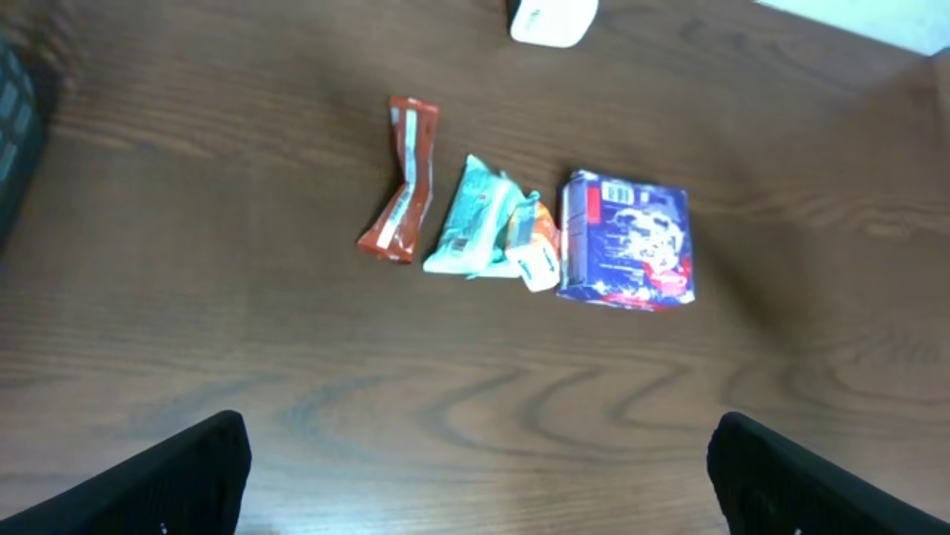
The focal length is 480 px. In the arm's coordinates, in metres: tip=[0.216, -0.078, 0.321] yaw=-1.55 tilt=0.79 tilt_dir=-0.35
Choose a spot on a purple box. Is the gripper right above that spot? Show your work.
Purple box: at (625, 217)
Where the gripper would land: (338, 407)
Offset right in the picture ≈ 0.248 m
Offset up in the picture ≈ 0.178 m
Picture right, in the arm's axes = (cos(yaw), sin(yaw)) = (cos(-1.55), sin(-1.55)) = (0.021, -1.000)
Picture up, in the arm's axes = (-sin(yaw), cos(yaw)) = (1.000, 0.021)
Move = offset right × picture right + offset up × picture up = 0.248 × (0.021, -1.000) + 0.178 × (1.000, 0.021) = (0.183, -0.244) m
New position = tip + move = (0.216, -0.078) + (0.183, -0.244) = (0.399, -0.322) m
Length of the move = √(0.183² + (-0.244)²) = 0.305 m
Lined up (within 0.02 m)? 0.305 ≥ 0.02, so no
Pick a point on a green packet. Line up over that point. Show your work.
Green packet: at (469, 251)
Where the gripper would land: (338, 407)
Offset right in the picture ≈ 0.098 m
Offset up in the picture ≈ 0.133 m
Picture right, in the arm's axes = (cos(yaw), sin(yaw)) = (cos(-1.55), sin(-1.55)) = (0.021, -1.000)
Picture up, in the arm's axes = (-sin(yaw), cos(yaw)) = (1.000, 0.021)
Move = offset right × picture right + offset up × picture up = 0.098 × (0.021, -1.000) + 0.133 × (1.000, 0.021) = (0.135, -0.095) m
New position = tip + move = (0.216, -0.078) + (0.135, -0.095) = (0.351, -0.173) m
Length of the move = √(0.135² + (-0.095)²) = 0.165 m
Lined up before the move (within 0.02 m)? 0.165 ≥ 0.02, so no
